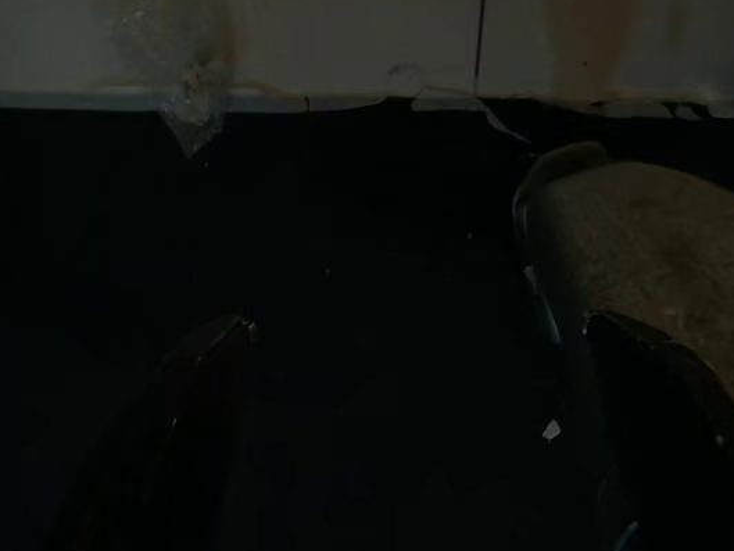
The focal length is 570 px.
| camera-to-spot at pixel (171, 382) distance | 3.2 in |
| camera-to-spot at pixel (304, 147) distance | 22.8 in |
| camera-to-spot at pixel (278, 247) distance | 24.1 in |
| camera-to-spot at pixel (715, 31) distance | 20.3 in |
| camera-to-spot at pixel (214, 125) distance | 22.6 in |
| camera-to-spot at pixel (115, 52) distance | 21.8 in |
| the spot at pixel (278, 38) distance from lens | 21.4 in |
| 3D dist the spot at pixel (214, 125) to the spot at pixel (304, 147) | 3.7 in |
